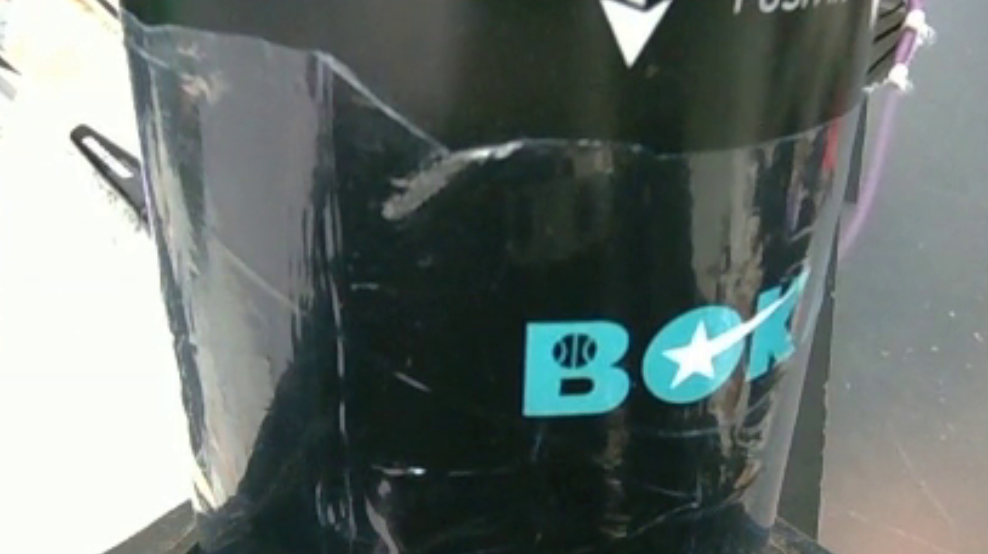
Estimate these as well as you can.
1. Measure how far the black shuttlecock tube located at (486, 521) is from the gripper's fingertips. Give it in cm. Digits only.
7.2
